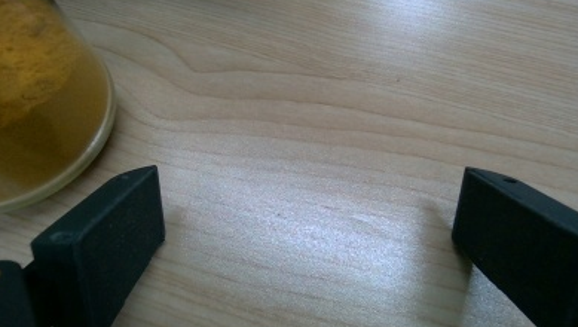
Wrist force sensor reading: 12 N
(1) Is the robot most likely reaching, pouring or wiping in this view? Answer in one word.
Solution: Reaching
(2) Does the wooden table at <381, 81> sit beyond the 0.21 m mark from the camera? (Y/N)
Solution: N
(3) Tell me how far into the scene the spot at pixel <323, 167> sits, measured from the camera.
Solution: ~0.110 m
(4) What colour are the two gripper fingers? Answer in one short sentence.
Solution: The gripper fingers are black.
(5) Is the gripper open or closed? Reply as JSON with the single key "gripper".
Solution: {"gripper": "open"}
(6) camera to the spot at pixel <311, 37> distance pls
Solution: ~0.142 m
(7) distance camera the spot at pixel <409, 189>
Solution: ~0.106 m
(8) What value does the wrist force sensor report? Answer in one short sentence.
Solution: The wrist force sensor reports 12 N.
